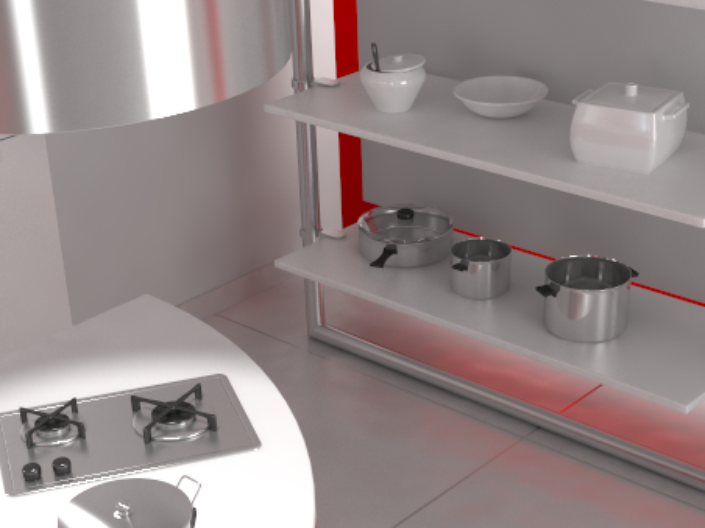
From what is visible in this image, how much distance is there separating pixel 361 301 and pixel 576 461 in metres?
1.29

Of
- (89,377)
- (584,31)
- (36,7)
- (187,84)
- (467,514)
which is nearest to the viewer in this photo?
(36,7)

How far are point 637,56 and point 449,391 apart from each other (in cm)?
120

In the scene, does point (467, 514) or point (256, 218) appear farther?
point (256, 218)

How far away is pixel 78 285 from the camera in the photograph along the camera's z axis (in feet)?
14.8

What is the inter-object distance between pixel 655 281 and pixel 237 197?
1.58m

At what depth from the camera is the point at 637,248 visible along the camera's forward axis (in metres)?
4.14

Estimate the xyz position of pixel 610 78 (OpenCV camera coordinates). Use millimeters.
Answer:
(741, -530, 4011)

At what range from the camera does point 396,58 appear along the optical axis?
13.2ft

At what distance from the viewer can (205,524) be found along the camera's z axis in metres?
2.26

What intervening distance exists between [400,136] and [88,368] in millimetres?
1402

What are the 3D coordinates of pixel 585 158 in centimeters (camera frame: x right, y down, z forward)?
(61, -27, 362)

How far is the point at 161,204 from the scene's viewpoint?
15.4 feet

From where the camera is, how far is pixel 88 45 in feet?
5.46

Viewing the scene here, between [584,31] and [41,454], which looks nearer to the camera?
[41,454]

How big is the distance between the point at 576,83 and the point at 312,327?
1267mm

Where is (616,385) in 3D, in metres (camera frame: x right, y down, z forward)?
(0.69, 0.32, 3.60)

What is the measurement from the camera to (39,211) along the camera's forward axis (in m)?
4.32

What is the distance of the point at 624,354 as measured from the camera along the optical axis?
3.74 meters

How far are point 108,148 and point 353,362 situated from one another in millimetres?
1059

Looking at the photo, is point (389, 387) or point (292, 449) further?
point (389, 387)

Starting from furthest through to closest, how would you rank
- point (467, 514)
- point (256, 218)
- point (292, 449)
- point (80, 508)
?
point (256, 218)
point (467, 514)
point (292, 449)
point (80, 508)

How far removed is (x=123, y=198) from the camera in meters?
4.56
